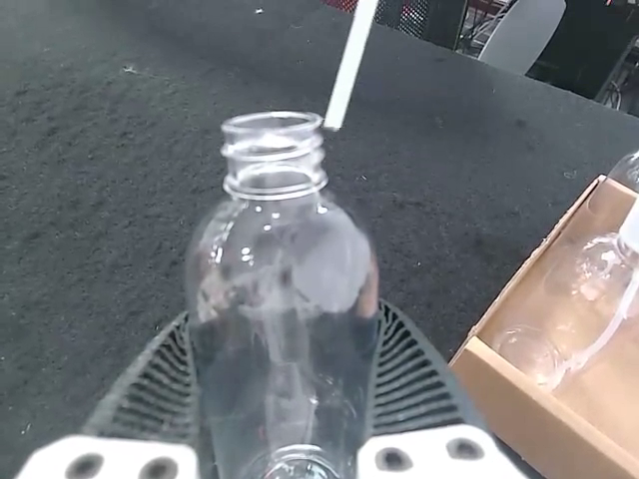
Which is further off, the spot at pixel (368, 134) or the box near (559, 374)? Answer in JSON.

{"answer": "spot at pixel (368, 134)"}

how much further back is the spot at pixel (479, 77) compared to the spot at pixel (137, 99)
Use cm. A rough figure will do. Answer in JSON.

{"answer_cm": 6}

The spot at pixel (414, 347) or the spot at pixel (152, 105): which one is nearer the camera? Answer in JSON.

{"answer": "spot at pixel (414, 347)"}

